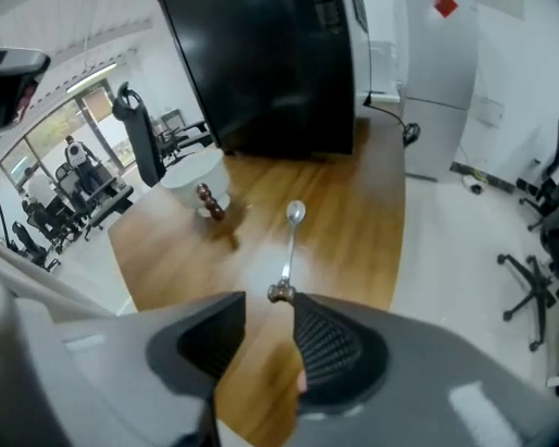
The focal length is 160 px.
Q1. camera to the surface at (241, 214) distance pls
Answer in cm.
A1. 25.3 cm

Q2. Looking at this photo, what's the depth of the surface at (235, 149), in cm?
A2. 40.2 cm

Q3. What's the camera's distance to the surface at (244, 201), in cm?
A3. 27.3 cm

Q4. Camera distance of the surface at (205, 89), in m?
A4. 0.288 m

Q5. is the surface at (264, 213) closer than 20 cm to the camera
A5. No

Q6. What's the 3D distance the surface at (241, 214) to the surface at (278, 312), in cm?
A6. 15.6 cm

